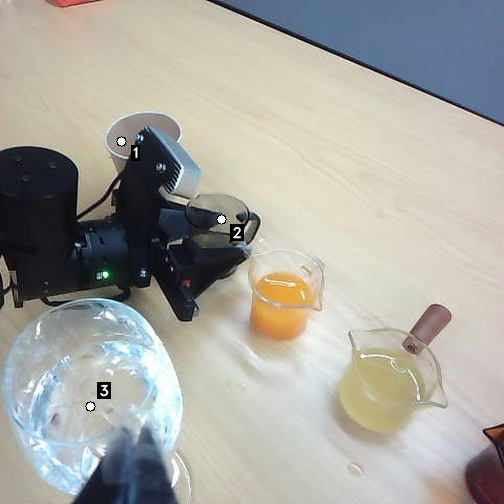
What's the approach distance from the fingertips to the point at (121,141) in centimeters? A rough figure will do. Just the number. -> 40
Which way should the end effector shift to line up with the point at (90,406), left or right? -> left
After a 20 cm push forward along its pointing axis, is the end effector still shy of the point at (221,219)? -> Yep.
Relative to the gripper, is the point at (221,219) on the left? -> Nope.
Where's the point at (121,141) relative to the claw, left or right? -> left
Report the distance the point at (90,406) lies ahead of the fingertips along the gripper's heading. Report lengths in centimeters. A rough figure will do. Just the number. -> 8
